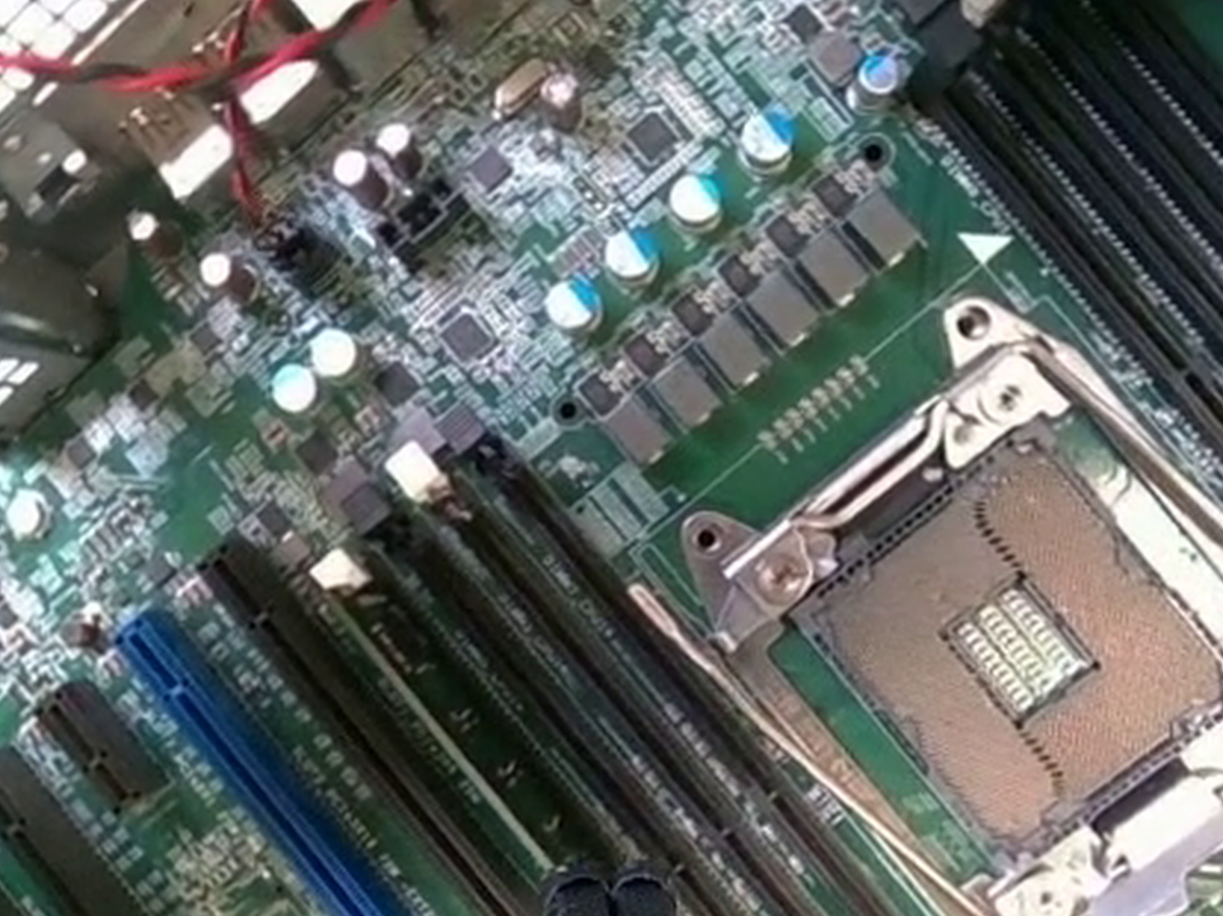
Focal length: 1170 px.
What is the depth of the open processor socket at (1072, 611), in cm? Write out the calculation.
Actual size ≈ 6.3 cm
Endpoints: (915, 760), (1201, 490)
Size in the image = sqrt((1201 - 915)^2 + (760 - 490)^2) = 393 px
Depth = focal length * actual size / size in the image = 1170 * 6.3 / 393 = 18.8 cm
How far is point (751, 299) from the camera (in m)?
0.191
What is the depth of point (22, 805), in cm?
20.9
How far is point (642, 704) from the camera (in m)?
0.200
